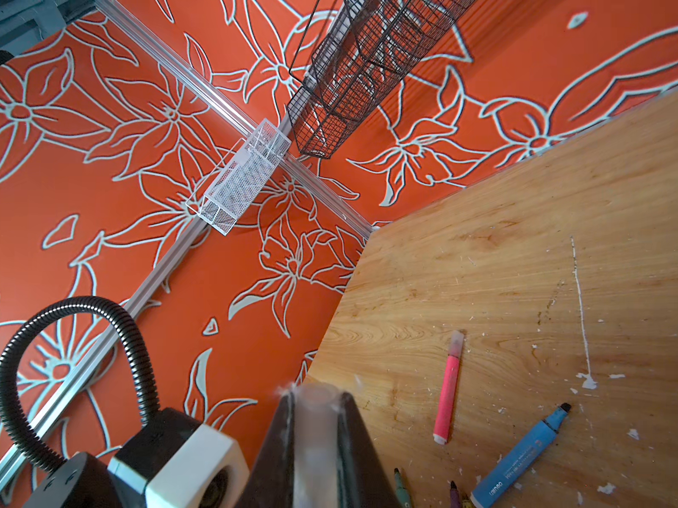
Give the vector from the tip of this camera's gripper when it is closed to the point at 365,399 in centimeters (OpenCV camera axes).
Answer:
(5.2, 18.5, 40.3)

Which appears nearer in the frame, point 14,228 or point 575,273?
point 575,273

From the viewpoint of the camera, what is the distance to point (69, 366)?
527 mm

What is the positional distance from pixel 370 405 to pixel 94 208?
69.2 centimetres

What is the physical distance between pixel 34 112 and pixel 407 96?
804 millimetres

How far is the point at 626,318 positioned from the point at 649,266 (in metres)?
0.056

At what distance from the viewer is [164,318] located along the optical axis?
2.049 ft

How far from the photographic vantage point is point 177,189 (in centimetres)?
69.1

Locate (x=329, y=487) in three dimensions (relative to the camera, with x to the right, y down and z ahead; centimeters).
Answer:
(-0.2, 4.7, 6.2)

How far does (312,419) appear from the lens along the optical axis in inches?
3.10

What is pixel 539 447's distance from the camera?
0.276 m

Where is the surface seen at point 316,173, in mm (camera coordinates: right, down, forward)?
(-73, -233, 868)

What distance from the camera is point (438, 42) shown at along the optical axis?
0.478m

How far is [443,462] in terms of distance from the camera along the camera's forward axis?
1.121 ft

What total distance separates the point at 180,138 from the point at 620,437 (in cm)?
90.3

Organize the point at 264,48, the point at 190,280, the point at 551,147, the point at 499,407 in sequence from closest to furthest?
the point at 499,407
the point at 551,147
the point at 264,48
the point at 190,280

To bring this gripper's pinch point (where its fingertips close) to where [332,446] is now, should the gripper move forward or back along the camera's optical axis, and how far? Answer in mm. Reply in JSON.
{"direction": "back", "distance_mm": 24}

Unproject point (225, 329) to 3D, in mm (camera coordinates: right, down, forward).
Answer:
(-283, 175, 686)

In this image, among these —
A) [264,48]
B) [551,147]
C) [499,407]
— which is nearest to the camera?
[499,407]

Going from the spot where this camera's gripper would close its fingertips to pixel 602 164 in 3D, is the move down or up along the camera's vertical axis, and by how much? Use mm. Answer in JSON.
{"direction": "up", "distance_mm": 160}

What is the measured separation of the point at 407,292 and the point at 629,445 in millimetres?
361

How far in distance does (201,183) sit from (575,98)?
0.775 m

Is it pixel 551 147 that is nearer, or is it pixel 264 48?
pixel 551 147

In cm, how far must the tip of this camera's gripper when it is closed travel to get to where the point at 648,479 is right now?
28.2

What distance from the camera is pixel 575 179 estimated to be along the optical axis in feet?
1.393

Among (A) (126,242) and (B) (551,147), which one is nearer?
(B) (551,147)

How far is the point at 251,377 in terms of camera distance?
697 millimetres
